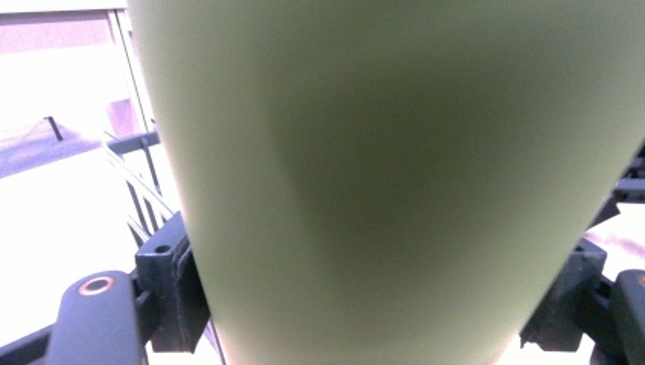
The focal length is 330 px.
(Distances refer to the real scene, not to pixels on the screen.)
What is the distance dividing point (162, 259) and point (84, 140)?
2.226m

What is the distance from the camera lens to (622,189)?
25.8 centimetres

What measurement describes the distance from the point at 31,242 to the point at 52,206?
1.96 inches

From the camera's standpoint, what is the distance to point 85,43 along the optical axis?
1.289 m

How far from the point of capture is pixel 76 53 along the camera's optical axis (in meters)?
1.284

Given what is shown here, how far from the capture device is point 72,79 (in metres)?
1.314

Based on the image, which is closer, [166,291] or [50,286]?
[166,291]

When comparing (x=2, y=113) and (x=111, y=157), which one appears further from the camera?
(x=2, y=113)

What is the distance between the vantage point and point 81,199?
0.302 metres

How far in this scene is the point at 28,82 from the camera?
1.220m

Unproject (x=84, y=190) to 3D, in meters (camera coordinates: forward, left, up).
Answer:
(0.313, 0.228, -0.008)

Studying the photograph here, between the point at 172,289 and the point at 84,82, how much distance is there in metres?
1.653

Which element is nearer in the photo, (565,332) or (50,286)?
(565,332)

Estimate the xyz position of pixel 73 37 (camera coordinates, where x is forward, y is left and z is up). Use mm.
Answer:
(1256, 955, 559)

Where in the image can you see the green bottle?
[381,175]

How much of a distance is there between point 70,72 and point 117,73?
0.553ft

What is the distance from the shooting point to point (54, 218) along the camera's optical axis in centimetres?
27.9

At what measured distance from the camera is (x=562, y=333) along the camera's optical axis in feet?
0.238
